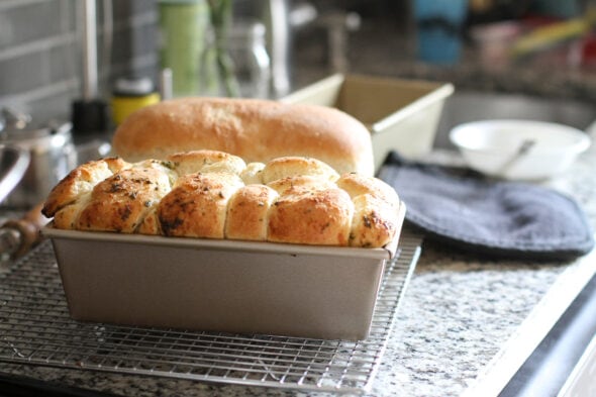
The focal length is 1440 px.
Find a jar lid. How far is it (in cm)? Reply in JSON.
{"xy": [133, 86], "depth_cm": 158.4}
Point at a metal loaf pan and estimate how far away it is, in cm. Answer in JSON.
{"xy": [221, 283], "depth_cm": 102.5}
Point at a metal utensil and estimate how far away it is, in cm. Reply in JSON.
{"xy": [517, 156], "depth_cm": 144.7}
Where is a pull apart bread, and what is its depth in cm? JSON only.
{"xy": [227, 201], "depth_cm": 103.0}
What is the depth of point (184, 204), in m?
1.020
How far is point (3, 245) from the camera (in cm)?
123.4
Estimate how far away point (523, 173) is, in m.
1.458
